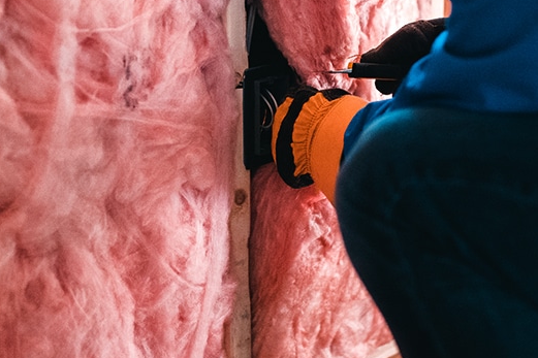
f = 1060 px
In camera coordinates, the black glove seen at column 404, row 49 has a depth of 159 cm.
